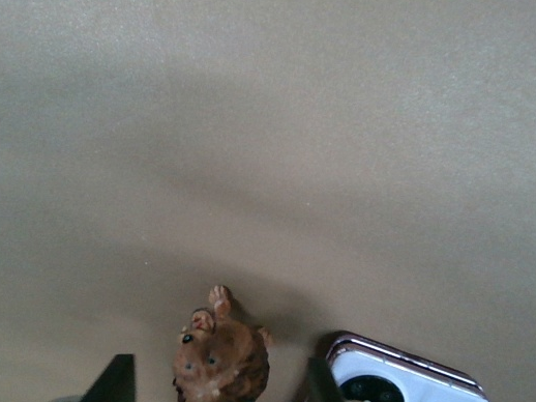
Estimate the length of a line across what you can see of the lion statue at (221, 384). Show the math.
Real size ≈ 3.1 cm
Edges: (173, 381), (265, 388)
Apparent size = √((265 - 173)² + (388 - 381)²) = 92 px
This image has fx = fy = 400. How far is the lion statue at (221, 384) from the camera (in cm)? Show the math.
Distance from the camera = focal length × real size / apparent size = 400 × 3.1 / 92 = 13.5 cm
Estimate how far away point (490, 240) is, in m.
0.164
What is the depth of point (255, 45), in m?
0.157
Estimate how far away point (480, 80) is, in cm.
14.9
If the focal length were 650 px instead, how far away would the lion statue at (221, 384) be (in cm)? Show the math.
Distance from the camera = focal length × real size / apparent size = 650 × 3.1 / 92 = 21.9 cm
